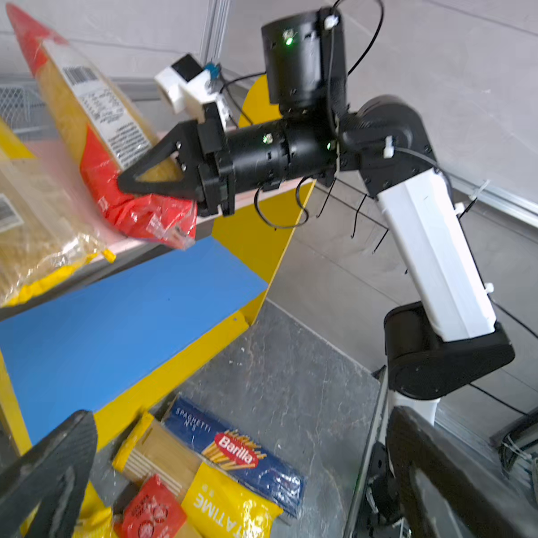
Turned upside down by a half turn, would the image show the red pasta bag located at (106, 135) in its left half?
no
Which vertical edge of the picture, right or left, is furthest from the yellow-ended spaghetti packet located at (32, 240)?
right
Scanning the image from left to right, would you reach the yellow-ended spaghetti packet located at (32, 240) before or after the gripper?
before
